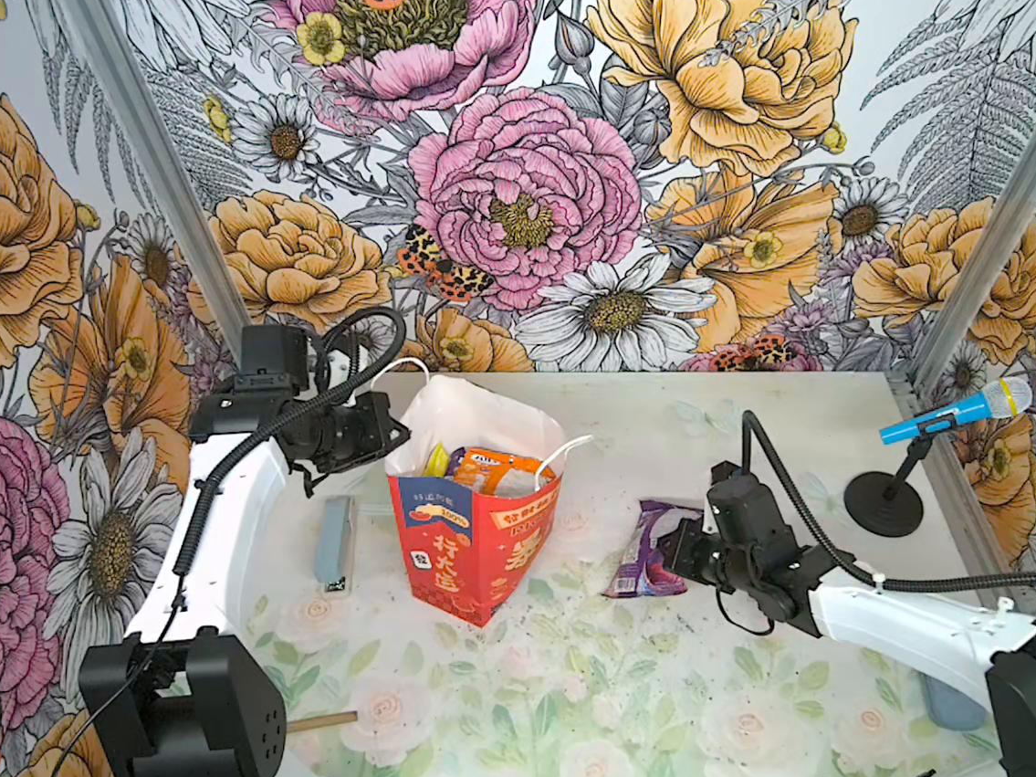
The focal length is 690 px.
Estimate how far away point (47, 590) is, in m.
0.76
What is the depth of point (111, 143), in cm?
86.4
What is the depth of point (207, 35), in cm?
84.8
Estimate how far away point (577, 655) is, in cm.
91.5
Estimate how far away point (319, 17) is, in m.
0.83
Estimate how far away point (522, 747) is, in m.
0.84
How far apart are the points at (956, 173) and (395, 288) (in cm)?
85.6
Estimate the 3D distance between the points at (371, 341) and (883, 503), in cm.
88.3
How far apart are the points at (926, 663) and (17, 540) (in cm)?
87.2
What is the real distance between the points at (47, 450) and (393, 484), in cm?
37.8
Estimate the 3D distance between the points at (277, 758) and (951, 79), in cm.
106.0
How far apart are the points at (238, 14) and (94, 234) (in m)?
0.31
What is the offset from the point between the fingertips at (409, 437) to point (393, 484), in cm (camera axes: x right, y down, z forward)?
-0.5, 5.2, -5.5
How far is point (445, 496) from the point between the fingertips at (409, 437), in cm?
9.4
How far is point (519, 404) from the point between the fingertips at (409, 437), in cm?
13.8
